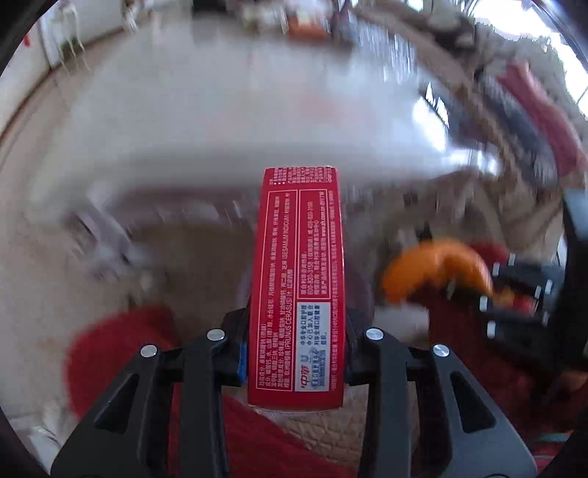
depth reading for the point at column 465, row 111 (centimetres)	30.8
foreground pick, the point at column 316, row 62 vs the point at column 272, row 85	point at column 272, row 85
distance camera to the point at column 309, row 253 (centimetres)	8.5
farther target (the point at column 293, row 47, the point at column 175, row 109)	point at column 293, row 47
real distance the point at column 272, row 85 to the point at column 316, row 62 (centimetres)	11.7
